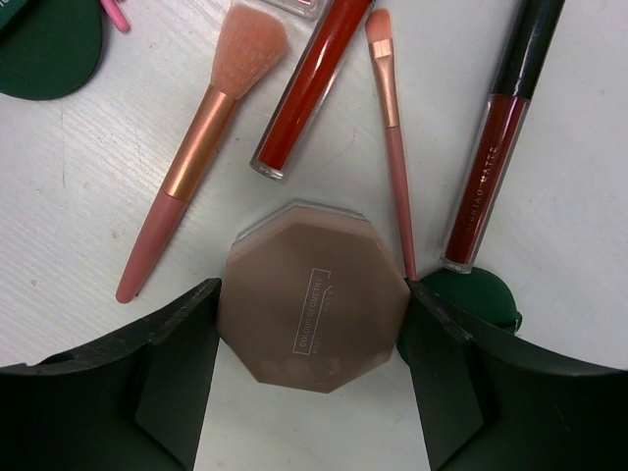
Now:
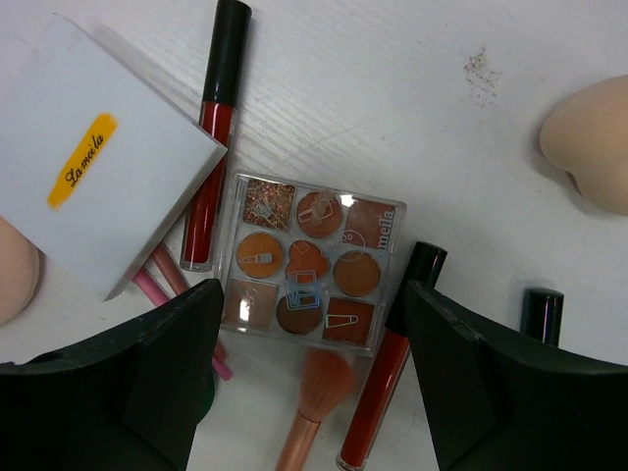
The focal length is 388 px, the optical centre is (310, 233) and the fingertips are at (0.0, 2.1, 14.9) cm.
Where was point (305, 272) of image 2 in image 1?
out of view
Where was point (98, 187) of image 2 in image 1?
out of view
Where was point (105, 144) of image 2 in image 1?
out of view
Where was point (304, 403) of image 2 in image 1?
[217, 74]
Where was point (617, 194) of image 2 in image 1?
out of view
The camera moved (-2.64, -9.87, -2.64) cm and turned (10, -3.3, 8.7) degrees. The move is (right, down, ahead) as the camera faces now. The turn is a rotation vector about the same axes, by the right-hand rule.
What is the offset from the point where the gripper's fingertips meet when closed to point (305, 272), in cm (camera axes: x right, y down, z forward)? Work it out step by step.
Same point in image 1: out of view, so can't triangulate
Depth by eye ≈ 15.8 cm
Right of the camera = (x − centre x) × depth / focal length = (305 − 310) × 15.8 / 388 = -0.2 cm
Down from the camera = (y − centre y) × depth / focal length = (272 − 233) × 15.8 / 388 = 1.6 cm
Offset = (right, down, depth) − fingertips = (-0.2, 1.6, 15.8) − (0.0, 2.1, 14.9) = (-0.2, -0.5, 0.9) cm
Would the fingertips close on that exact spot? maybe
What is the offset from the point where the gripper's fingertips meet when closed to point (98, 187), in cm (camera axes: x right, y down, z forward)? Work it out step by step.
Same point in image 1: out of view, so can't triangulate
Depth by eye ≈ 13.9 cm
Right of the camera = (x − centre x) × depth / focal length = (98 − 310) × 13.9 / 388 = -7.6 cm
Down from the camera = (y − centre y) × depth / focal length = (187 − 233) × 13.9 / 388 = -1.6 cm
Offset = (right, down, depth) − fingertips = (-7.6, -1.6, 13.9) − (0.0, 2.1, 14.9) = (-7.6, -3.7, -1.0) cm
Would the fingertips close on that exact spot? no
